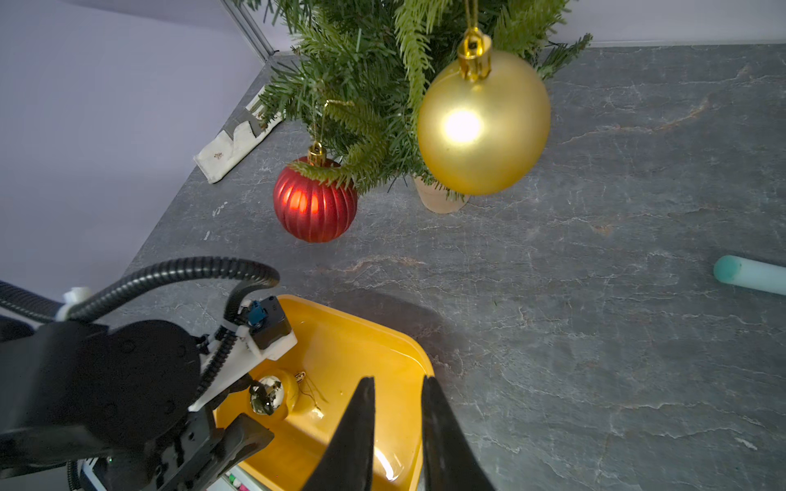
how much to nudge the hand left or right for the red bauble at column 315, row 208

Left: 5.3 centimeters.

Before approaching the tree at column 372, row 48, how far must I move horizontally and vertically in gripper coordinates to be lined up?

Left: 1.6 centimeters, up: 11.0 centimeters.

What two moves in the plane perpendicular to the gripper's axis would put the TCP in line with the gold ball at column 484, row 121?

Right: 3.4 centimeters, up: 7.8 centimeters.

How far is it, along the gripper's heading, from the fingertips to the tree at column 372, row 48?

14.1 centimeters.

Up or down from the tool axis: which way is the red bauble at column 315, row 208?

Up.

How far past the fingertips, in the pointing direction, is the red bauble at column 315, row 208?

10.5 centimeters.

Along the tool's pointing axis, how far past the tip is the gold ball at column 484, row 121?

5.3 centimeters.

